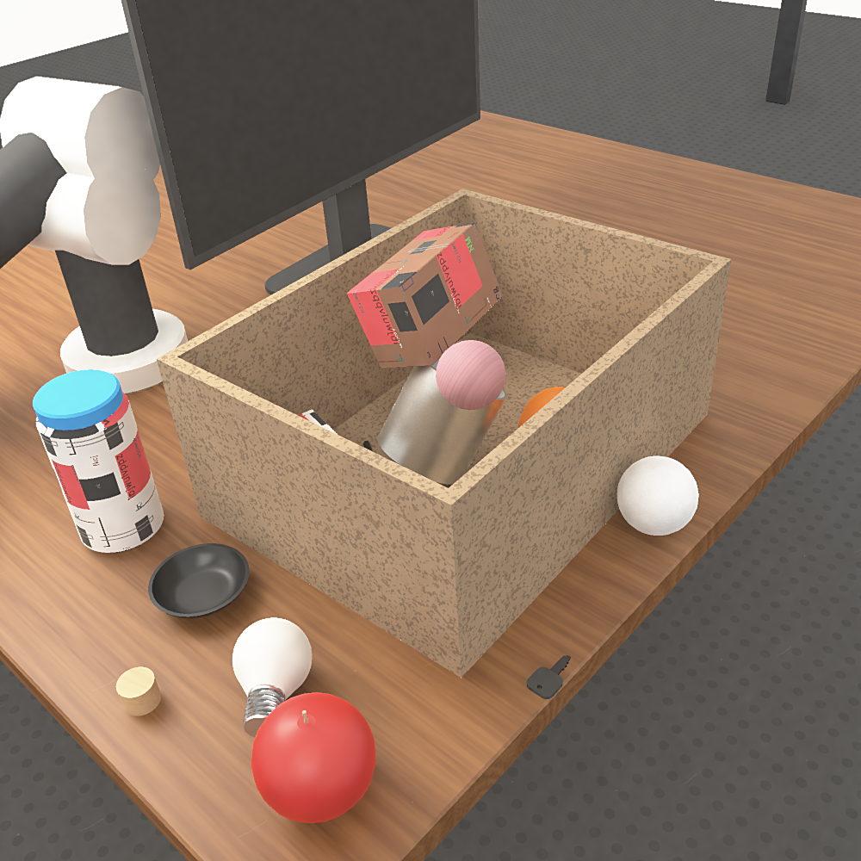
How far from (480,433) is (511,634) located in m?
0.184

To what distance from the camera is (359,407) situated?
95.0 centimetres

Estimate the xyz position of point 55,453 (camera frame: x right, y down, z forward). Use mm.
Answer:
(-300, 18, 740)

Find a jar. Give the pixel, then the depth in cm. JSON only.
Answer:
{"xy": [98, 460], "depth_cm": 74.3}

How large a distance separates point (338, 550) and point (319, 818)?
0.200m

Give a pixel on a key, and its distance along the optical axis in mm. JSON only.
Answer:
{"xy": [548, 679], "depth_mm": 672}

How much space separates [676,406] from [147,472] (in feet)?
1.549

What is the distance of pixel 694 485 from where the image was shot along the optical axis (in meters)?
0.760

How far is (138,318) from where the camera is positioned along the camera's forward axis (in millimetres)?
998

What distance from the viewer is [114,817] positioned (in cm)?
133.0

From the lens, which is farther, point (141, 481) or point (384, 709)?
point (141, 481)

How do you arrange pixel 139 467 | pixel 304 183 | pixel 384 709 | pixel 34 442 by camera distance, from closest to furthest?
pixel 384 709, pixel 139 467, pixel 34 442, pixel 304 183

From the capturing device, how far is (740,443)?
2.886 ft

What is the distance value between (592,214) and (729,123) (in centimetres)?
243.8

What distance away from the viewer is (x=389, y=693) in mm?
674

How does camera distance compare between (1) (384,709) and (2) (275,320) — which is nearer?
(1) (384,709)

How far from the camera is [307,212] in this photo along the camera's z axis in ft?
4.493

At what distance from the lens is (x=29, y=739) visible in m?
1.445

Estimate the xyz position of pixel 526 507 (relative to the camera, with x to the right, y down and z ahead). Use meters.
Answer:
(0.069, 0.055, 0.666)
